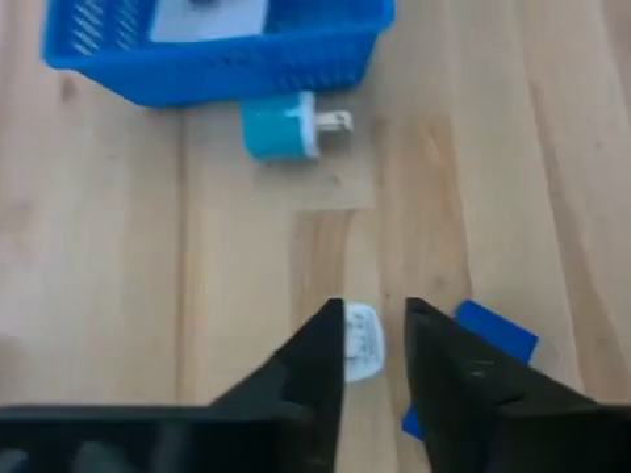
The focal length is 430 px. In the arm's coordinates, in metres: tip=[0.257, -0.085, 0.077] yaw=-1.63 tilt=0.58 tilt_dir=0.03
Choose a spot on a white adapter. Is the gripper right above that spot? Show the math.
White adapter: pixel (362, 344)
Going straight down, the gripper lands at: (373, 324)
Offset right in the image ≈ -0.005 m
Offset up in the image ≈ -0.008 m
Image right, in the arm's axes = (cos(yaw), sin(yaw)) = (cos(-1.63), sin(-1.63)) = (-0.059, -0.998)
Image up, in the arm's axes = (-sin(yaw), cos(yaw)) = (0.998, -0.059)
Move = offset right · image right + offset up · image up = -0.005 · (-0.059, -0.998) + (-0.008) · (0.998, -0.059) = (-0.008, 0.005) m
New position = tip + move = (0.257, -0.085) + (-0.008, 0.005) = (0.249, -0.080) m
Distance to move = √((-0.008)² + 0.005²) = 0.009 m
Lined up (within 0.02 m)? 0.009 < 0.02, so yes
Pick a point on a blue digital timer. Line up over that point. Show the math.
Blue digital timer: pixel (492, 329)
Going straight down, the gripper lands at: (373, 324)
Offset right in the image ≈ 0.052 m
Offset up in the image ≈ -0.002 m
Image right, in the arm's axes = (cos(yaw), sin(yaw)) = (cos(-1.63), sin(-1.63)) = (-0.059, -0.998)
Image up, in the arm's axes = (-sin(yaw), cos(yaw)) = (0.998, -0.059)
Move = offset right · image right + offset up · image up = 0.052 · (-0.059, -0.998) + (-0.002) · (0.998, -0.059) = (-0.005, -0.052) m
New position = tip + move = (0.257, -0.085) + (-0.005, -0.052) = (0.252, -0.137) m
Distance to move = √((-0.005)² + (-0.052)²) = 0.052 m
Lined up already (within 0.02 m)? 0.052 ≥ 0.02, so no
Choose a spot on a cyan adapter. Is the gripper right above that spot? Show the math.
Cyan adapter: pixel (281, 129)
Going straight down, the gripper lands at: (373, 324)
Offset right in the image ≈ -0.040 m
Offset up in the image ≈ 0.089 m
Image right, in the arm's axes = (cos(yaw), sin(yaw)) = (cos(-1.63), sin(-1.63)) = (-0.059, -0.998)
Image up, in the arm's axes = (-sin(yaw), cos(yaw)) = (0.998, -0.059)
Move = offset right · image right + offset up · image up = -0.040 · (-0.059, -0.998) + 0.089 · (0.998, -0.059) = (0.091, 0.035) m
New position = tip + move = (0.257, -0.085) + (0.091, 0.035) = (0.348, -0.050) m
Distance to move = √(0.091² + 0.035²) = 0.097 m
Lined up (within 0.02 m)? 0.097 ≥ 0.02, so no
